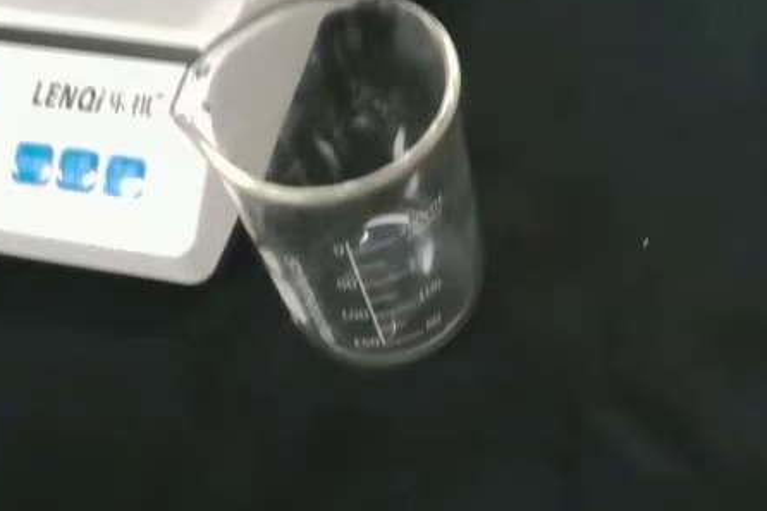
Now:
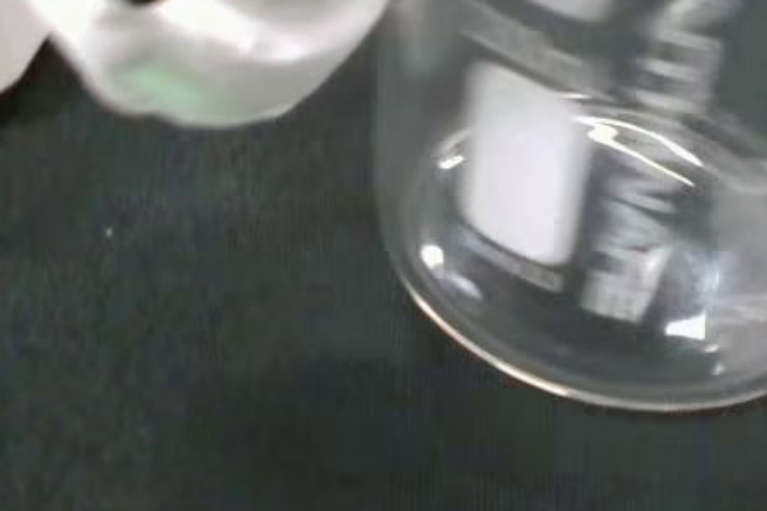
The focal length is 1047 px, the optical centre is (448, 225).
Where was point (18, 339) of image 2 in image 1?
[209, 398]
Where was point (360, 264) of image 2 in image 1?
[344, 371]
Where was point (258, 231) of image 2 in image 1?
[305, 351]
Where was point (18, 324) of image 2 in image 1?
[209, 391]
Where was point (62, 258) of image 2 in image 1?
[227, 360]
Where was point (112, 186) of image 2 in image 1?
[249, 323]
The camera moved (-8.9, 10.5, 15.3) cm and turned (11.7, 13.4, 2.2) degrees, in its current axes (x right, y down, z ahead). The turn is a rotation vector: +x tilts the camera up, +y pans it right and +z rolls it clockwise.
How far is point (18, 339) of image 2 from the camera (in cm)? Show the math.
Match in image 1: (209, 398)
Lens distortion: small
Without the rotation = (209, 398) rotated by (-11.7, -13.4, -2.2) degrees = (-81, 672)
Shift in y = 672 - 339 = 333 px
Pixels from centre = 672 - 225 = 447 px
Depth = (focal length * move down - pixels from centre * move ahead) / shift = (1047 * 10.5 - 447 * 15.3) / 333 = (10993.5 - 6839.1) / 333 = 4154.4 / 333 = 12.5 cm
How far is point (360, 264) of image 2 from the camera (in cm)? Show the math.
Match in image 1: (344, 371)
Lens distortion: small
Without the rotation = (344, 371) rotated by (-11.7, -13.4, -2.2) degrees = (83, 624)
Shift in y = 624 - 264 = 360 px
Pixels from centre = 624 - 225 = 399 px
Depth = (focal length * move down - pixels from centre * move ahead) / shift = (1047 * 10.5 - 399 * 15.3) / 360 = (10993.5 - 6104.7) / 360 = 4888.8 / 360 = 13.6 cm
